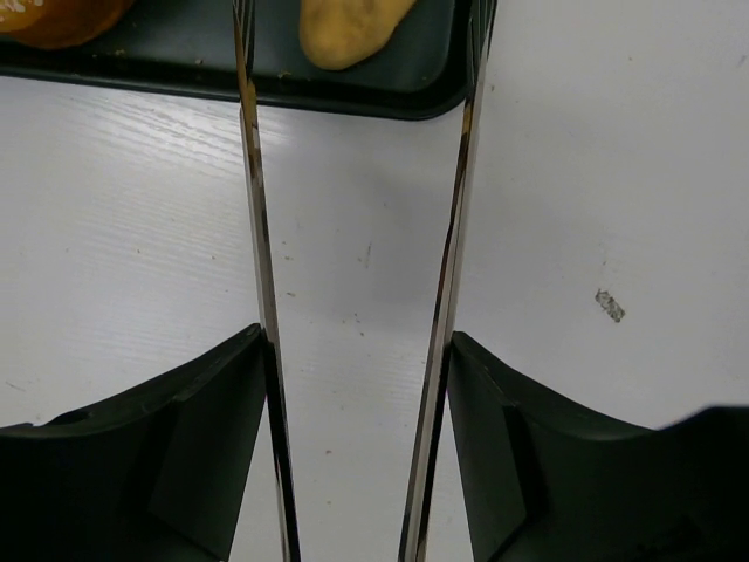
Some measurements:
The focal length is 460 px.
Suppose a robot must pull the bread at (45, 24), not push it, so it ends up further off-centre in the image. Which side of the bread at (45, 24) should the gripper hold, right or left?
left
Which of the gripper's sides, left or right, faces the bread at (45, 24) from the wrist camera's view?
left
